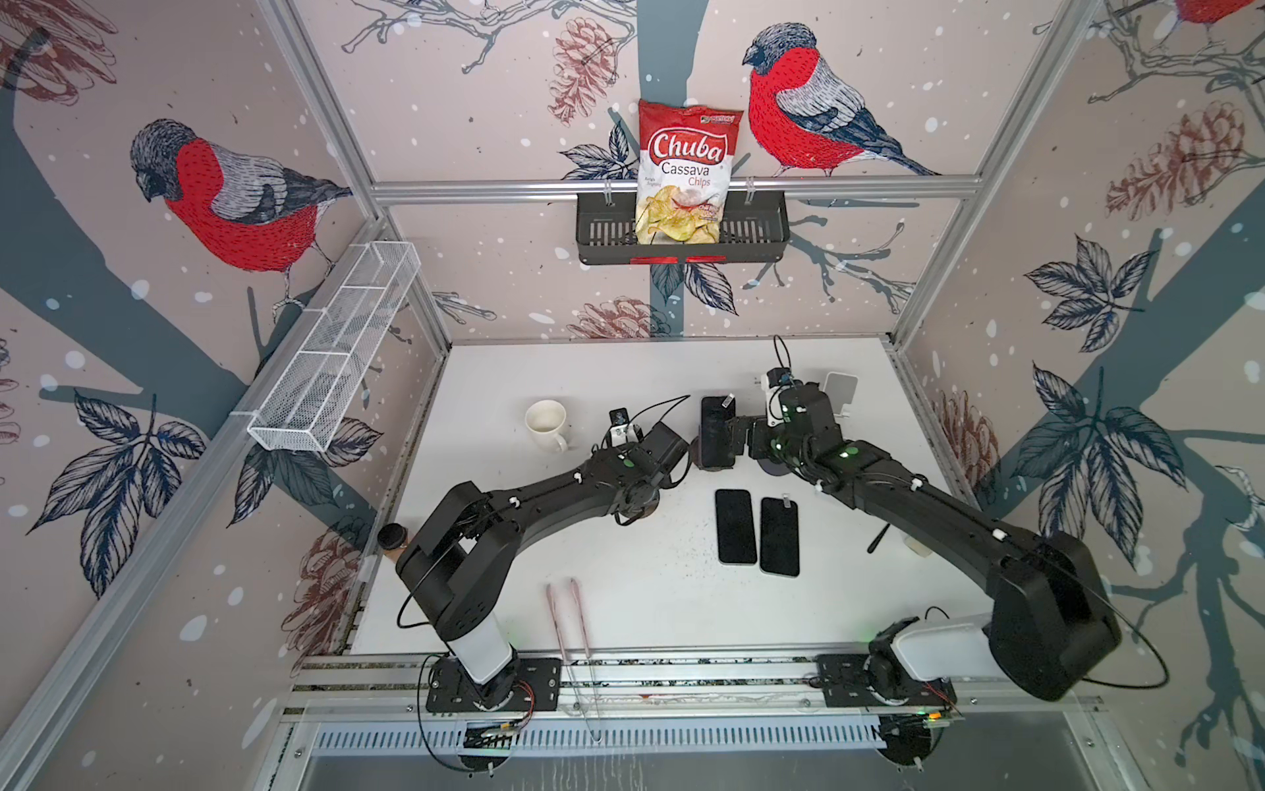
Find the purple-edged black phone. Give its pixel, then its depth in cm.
(713, 407), 94.4 cm
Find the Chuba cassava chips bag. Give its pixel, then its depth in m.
(682, 197), 0.875 m
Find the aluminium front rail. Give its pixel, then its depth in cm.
(319, 685), 76.2 cm
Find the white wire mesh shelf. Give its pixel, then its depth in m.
(371, 279), 0.916 m
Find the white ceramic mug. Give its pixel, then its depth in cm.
(544, 418), 100.4 cm
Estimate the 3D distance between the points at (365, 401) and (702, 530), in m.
0.72
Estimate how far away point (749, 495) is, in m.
0.95
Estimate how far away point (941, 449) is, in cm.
107.1
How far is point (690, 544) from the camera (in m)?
0.89
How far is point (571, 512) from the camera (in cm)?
55.0
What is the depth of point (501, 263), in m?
1.10
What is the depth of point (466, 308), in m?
1.20
